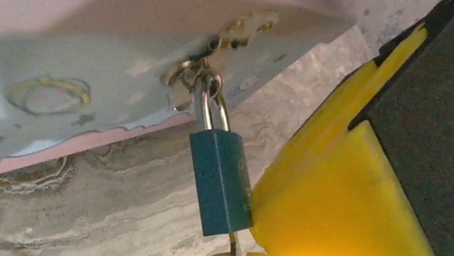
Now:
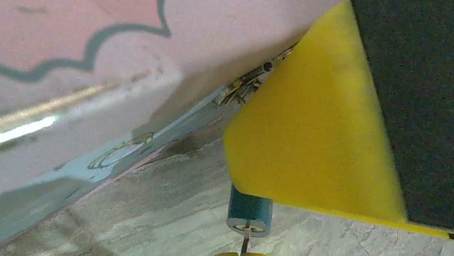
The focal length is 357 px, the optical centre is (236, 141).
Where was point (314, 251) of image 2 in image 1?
[259, 246]
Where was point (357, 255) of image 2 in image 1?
hidden
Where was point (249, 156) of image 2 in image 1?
moved
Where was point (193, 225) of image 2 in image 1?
[167, 219]
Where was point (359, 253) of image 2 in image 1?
hidden
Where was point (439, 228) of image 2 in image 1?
moved
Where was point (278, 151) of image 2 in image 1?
moved
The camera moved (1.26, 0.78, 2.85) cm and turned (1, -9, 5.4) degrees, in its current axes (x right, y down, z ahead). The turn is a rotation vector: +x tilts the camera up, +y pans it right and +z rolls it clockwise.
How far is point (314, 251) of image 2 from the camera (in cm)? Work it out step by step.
Same point in image 1: (259, 246)
Lens distortion: small
With the camera's turn undone = (259, 246) rotated by (-1, 9, -5.4) degrees = (327, 250)
Disparity in x = 327 - 314 = 13 px
Pixels from centre = 327 - 236 = 91 px
Depth = (focal length · move right - pixels from centre · move ahead) / disparity = (357 · 1.26 - 91 · 2.85) / 13 = (449.82 - 259.35) / 13 = 190.47 / 13 = 14.7 cm
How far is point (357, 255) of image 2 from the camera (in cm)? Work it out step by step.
Same point in image 1: hidden, so can't triangulate
Depth by eye ≈ 17.0 cm
